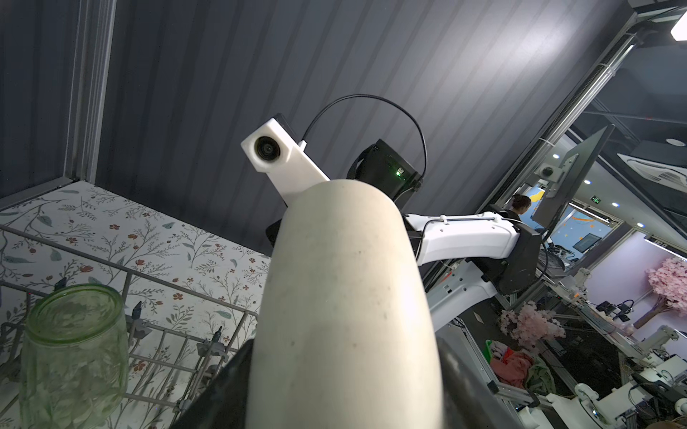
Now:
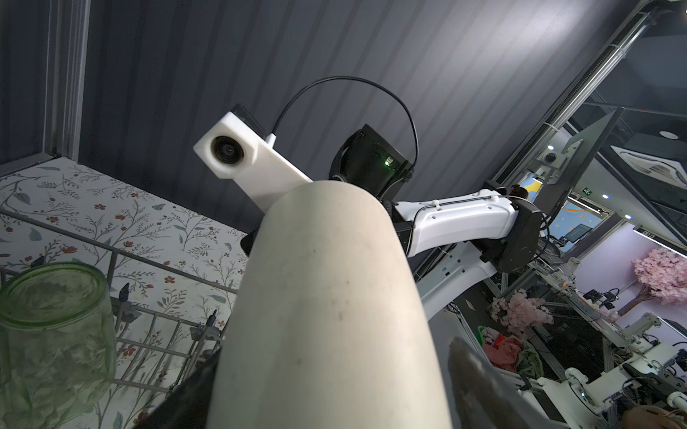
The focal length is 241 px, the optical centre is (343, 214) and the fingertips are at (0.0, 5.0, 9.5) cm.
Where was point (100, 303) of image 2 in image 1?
[116, 321]
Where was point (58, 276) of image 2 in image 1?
[79, 297]
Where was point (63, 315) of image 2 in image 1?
[84, 333]
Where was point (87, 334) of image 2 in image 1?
[104, 349]
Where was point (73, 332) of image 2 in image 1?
[92, 348]
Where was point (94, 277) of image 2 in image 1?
[111, 297]
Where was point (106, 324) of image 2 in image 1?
[121, 340]
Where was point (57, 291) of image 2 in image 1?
[79, 310]
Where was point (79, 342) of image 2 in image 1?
[97, 357]
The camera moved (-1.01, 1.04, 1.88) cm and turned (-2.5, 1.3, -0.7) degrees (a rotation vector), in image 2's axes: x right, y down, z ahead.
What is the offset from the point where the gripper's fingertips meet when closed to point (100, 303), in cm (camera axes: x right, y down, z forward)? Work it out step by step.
In image 1: (116, 321)
Lens distortion: small
Without the rotation = (116, 321) rotated by (2.5, -1.3, 0.7) degrees = (108, 308)
Shift in x = 108 - 100 = 8 px, too small to triangulate
Depth ≈ 21.1 cm
Right of the camera ≈ -21.4 cm
Down from the camera ≈ 7.4 cm
Offset = (right, down, depth) - fingertips = (-21.4, 7.4, 21.1) - (0.0, 5.0, 9.5) = (-21.4, 2.4, 11.6) cm
Would the fingertips close on that exact spot? no
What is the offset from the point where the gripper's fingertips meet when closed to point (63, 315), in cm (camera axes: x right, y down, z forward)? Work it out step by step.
In image 1: (84, 333)
Lens distortion: small
Without the rotation = (84, 333) rotated by (2.5, -1.3, 0.7) degrees = (76, 320)
Shift in x = 76 - 63 = 13 px
Pixels from centre = 76 - 343 = -267 px
Depth = (focal length × move right - pixels from centre × move ahead) / shift = (241 × (-1.01) - (-267) × 1.88) / 13 = (-243.41 - (-501.96)) / 13 = 258.55 / 13 = 19.9 cm
Right of the camera ≈ -23.3 cm
Down from the camera ≈ 7.9 cm
Offset = (right, down, depth) - fingertips = (-23.3, 7.9, 19.9) - (0.0, 5.0, 9.5) = (-23.3, 2.9, 10.4) cm
Would the fingertips close on that exact spot? no
